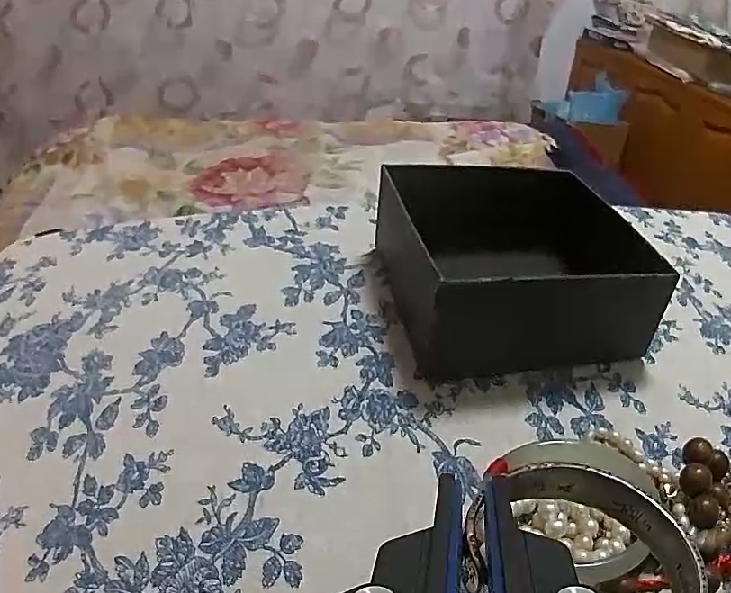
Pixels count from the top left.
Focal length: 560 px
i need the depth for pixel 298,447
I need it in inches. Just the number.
8.8
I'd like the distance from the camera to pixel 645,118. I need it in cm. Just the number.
173.2
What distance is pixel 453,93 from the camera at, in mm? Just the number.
2122
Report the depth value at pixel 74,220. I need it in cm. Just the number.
90.0
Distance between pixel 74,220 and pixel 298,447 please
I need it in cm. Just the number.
86.9
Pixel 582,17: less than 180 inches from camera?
yep
